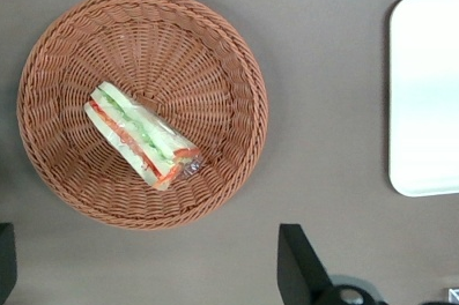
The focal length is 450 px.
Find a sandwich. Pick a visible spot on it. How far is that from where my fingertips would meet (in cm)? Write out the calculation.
Where the fingertips would meet: at (150, 230), depth ≈ 16.3 cm
Sandwich: at (142, 135), depth ≈ 49.0 cm
Ahead = object depth − fingertip depth = 49.0 − 16.3 = 32.7 cm
Right of the fingertips ≈ -3.2 cm
Down from the fingertips ≈ 0.1 cm
Straight-line distance = √(ahead² + right² + down²) = √(32.7² + (-3.2)² + 0.1²) = 32.9 cm
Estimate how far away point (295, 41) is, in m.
0.56
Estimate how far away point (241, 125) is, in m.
0.55
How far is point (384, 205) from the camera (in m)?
0.60
